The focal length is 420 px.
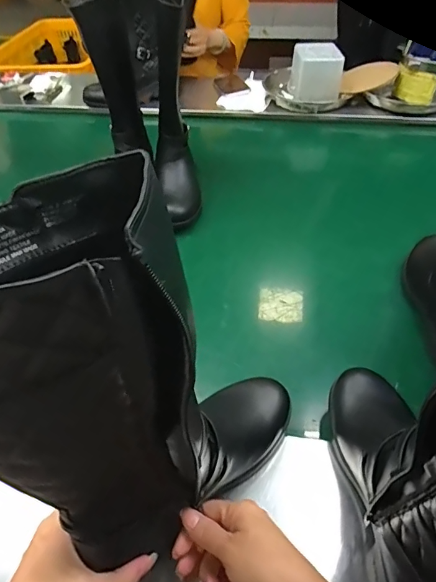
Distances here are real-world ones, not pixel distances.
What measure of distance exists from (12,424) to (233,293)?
18.56 inches

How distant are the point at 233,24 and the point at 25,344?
151.6 cm

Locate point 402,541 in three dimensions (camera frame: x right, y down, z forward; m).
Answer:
(0.139, 0.188, 0.314)

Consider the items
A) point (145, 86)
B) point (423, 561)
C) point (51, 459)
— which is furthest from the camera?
point (145, 86)

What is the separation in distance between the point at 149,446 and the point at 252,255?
48.2cm

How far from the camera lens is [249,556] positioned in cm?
31.7

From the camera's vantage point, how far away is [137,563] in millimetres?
339

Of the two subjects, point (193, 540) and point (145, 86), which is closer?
point (193, 540)

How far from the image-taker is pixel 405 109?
40.89 inches

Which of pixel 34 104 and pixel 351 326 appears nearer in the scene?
pixel 351 326

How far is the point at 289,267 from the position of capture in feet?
2.277

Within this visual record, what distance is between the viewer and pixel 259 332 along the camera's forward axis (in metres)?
0.590

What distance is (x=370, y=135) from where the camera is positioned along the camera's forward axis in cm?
105.5

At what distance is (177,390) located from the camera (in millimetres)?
251

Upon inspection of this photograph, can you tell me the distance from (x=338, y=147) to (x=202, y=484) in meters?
0.982

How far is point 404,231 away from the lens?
0.708m

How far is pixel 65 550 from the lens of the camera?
319 millimetres

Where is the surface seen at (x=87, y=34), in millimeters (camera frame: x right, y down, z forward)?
(-203, -400, 652)

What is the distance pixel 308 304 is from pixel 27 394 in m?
0.502

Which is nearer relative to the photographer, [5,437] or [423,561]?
[5,437]

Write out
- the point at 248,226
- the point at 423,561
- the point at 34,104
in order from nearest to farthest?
the point at 423,561 < the point at 248,226 < the point at 34,104

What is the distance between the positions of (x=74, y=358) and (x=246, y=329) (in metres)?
0.417

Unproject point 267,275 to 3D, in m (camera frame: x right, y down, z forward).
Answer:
(0.081, -0.026, 0.685)
